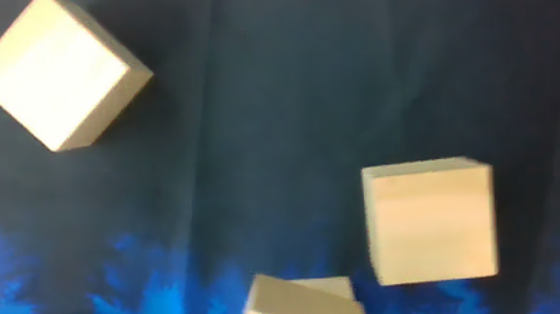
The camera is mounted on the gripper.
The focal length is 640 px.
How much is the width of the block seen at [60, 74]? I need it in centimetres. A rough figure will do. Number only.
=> 7
